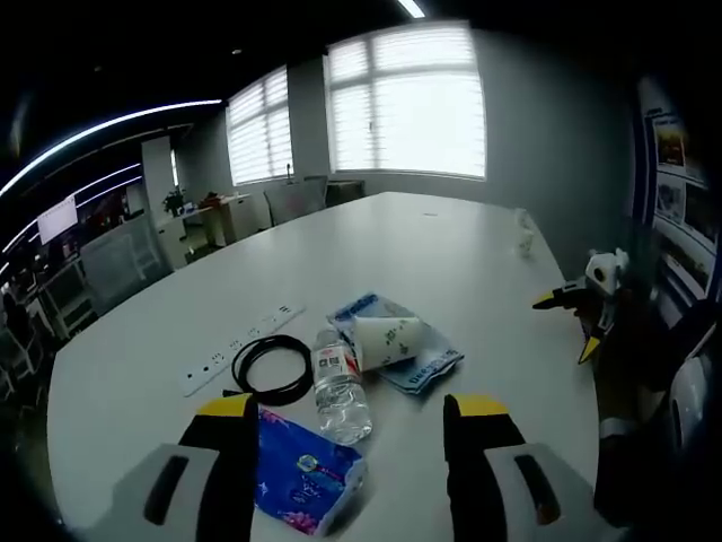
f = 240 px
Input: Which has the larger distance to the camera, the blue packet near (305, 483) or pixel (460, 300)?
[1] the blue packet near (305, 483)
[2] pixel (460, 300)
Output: 2
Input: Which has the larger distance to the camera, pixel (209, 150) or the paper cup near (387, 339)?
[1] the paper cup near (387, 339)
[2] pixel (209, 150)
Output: 2
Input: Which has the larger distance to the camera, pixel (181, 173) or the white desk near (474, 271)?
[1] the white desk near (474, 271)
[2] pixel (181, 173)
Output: 2
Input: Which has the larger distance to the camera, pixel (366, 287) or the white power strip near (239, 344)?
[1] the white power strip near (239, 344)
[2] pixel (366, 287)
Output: 2
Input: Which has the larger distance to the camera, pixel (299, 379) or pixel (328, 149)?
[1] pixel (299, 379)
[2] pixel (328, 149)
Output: 2
